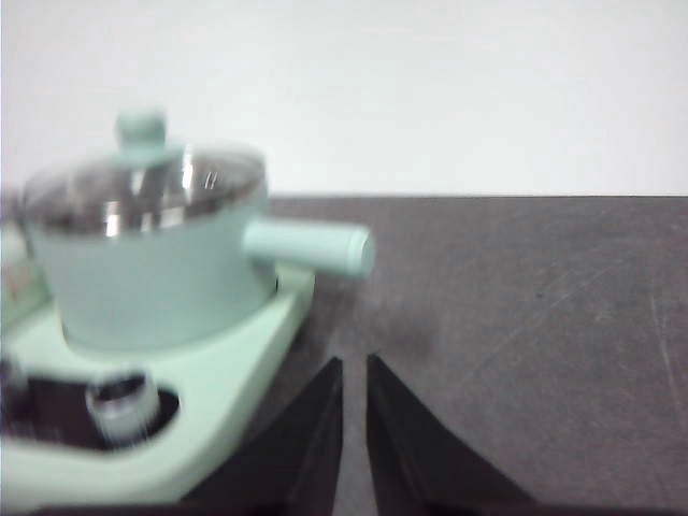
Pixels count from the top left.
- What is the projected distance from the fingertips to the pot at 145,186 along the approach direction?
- 21.8 cm.
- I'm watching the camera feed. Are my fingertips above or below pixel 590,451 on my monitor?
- Above.
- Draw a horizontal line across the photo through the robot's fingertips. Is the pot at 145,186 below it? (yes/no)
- No.
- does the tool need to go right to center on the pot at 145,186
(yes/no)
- no
